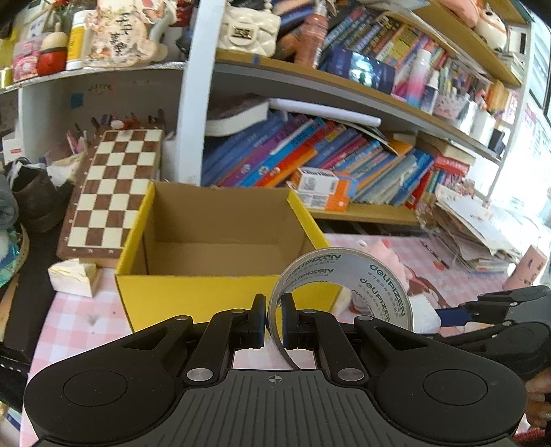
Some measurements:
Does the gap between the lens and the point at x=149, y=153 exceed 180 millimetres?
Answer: yes
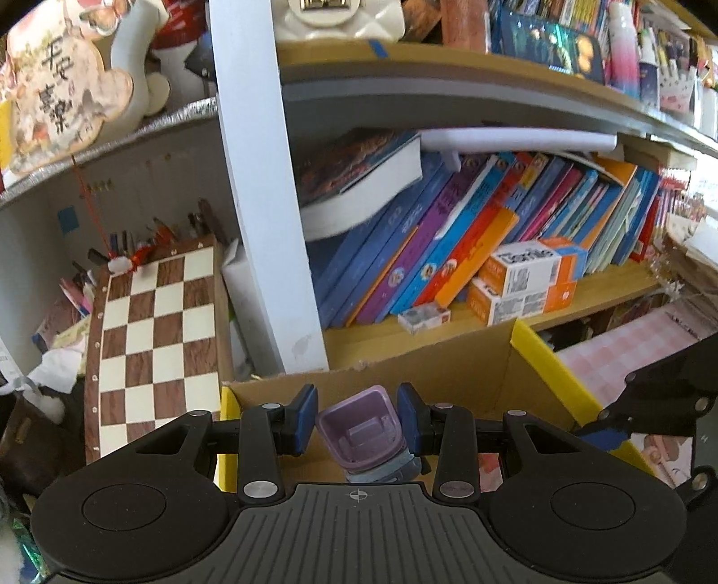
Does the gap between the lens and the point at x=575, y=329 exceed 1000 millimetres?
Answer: no
